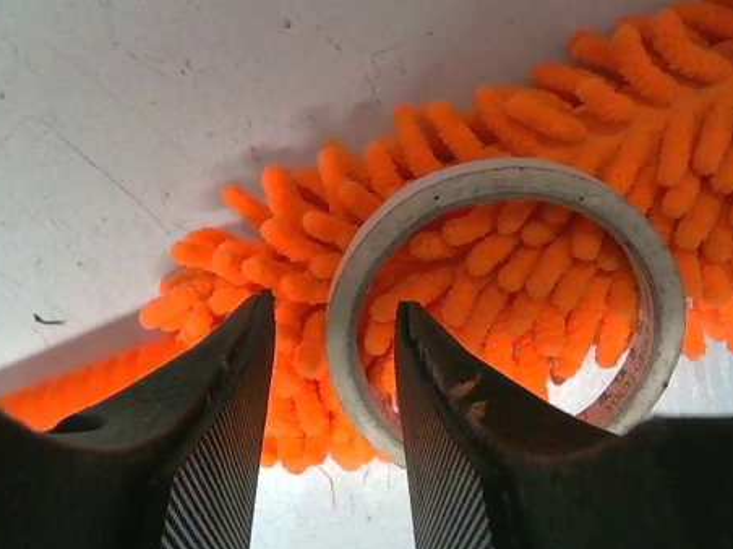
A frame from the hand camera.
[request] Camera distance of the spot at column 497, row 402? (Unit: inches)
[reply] 3.5
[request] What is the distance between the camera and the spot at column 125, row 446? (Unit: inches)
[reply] 2.5
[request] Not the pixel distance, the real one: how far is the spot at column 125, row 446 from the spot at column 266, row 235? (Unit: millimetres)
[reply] 111
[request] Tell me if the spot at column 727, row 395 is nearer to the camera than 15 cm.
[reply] no
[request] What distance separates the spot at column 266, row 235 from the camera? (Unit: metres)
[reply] 0.171
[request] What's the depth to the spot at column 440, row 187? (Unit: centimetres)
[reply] 15.5
